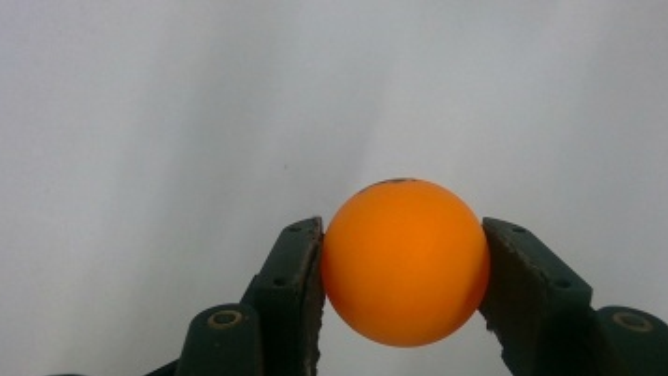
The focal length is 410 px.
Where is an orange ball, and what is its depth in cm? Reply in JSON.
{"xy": [406, 259], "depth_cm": 7.6}
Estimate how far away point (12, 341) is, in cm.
24.2
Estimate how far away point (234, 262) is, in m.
0.239
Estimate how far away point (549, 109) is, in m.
0.234
